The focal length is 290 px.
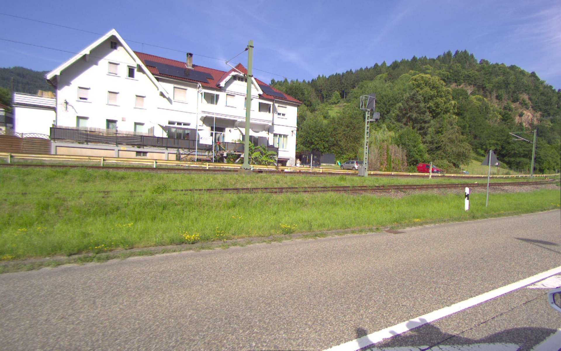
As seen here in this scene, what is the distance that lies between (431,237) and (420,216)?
8.62 ft

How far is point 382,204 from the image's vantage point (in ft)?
41.0

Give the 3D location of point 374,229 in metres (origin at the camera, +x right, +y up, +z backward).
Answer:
(2.60, -1.41, -8.13)

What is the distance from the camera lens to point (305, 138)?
56466 mm

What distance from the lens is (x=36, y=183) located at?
34.9 feet

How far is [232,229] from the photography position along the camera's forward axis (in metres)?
6.57

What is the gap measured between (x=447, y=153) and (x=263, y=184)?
75.9 meters

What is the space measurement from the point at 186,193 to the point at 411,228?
6.93 metres

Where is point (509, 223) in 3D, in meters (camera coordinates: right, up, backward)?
(7.72, -1.49, -9.81)

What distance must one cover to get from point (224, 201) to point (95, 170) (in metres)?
7.56

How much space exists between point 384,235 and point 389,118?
72.7 meters

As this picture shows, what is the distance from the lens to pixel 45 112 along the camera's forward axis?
25.7 meters

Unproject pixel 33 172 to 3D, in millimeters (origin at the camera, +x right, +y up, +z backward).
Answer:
(-9884, 202, -11397)

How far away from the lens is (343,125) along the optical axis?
5987 centimetres

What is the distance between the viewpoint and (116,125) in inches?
1114

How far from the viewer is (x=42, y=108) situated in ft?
83.9

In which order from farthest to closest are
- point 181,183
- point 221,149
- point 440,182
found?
point 221,149, point 440,182, point 181,183

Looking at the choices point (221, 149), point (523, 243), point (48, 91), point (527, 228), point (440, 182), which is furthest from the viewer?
point (221, 149)

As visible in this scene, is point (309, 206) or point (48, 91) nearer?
point (309, 206)

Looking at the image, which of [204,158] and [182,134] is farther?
[182,134]

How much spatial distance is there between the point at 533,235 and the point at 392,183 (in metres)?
10.8

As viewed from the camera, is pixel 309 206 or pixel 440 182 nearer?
pixel 309 206

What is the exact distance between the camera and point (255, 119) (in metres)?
35.0
